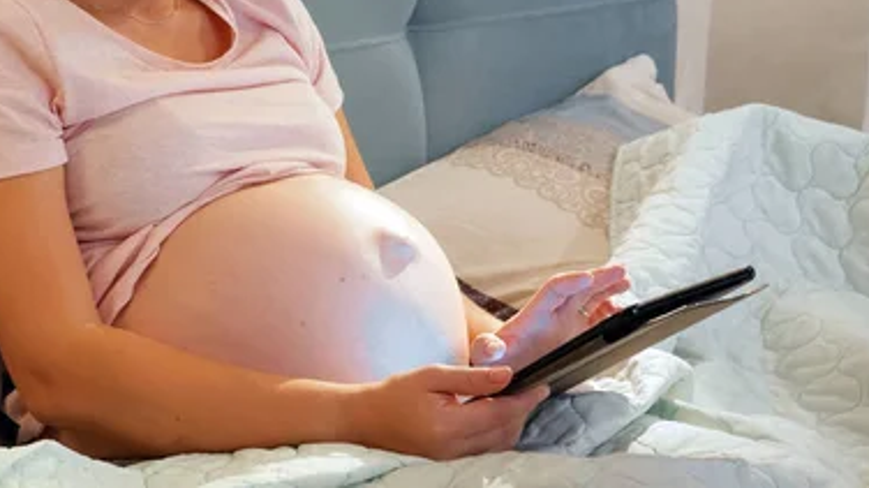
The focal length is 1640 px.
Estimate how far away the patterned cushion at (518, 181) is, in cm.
182.9
